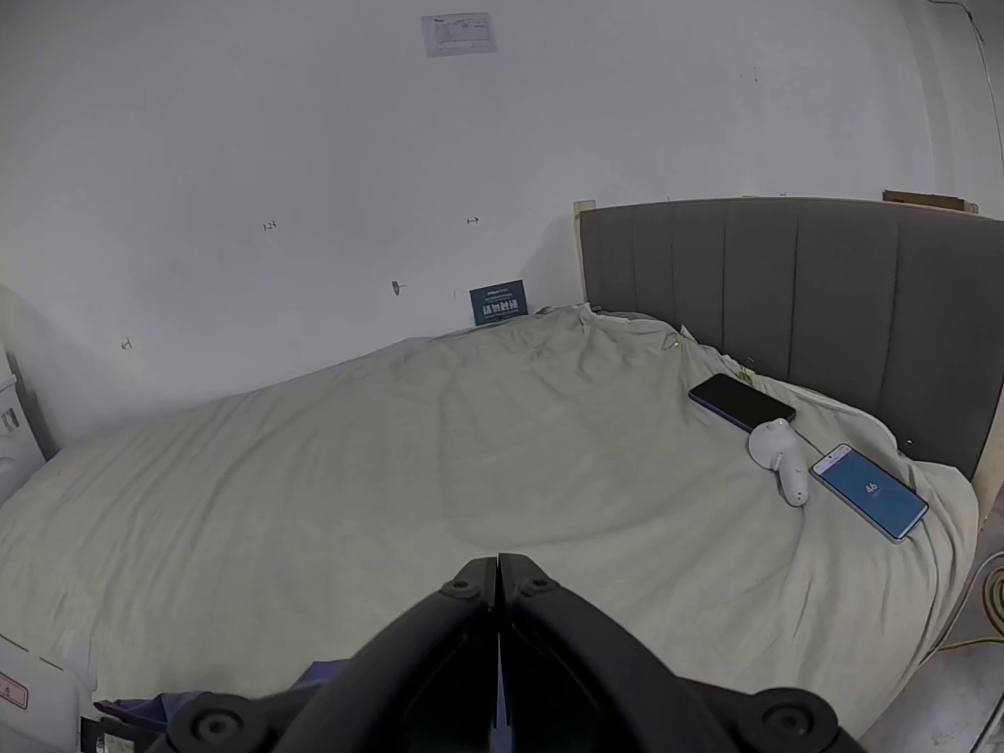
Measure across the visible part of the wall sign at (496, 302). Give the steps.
Real span ≈ 17.1 cm
Opposite edges: (473, 308), (524, 296)
Span in pixels = √((524 - 473)² + (308 - 296)²) = 52 px
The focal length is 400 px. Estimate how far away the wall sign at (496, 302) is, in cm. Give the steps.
Distance = focal length · real span / span in pixels = 400 · 17.1 / 52 = 131.5 cm
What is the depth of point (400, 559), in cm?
39.9
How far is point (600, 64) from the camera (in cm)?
107.6
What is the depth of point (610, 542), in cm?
37.8
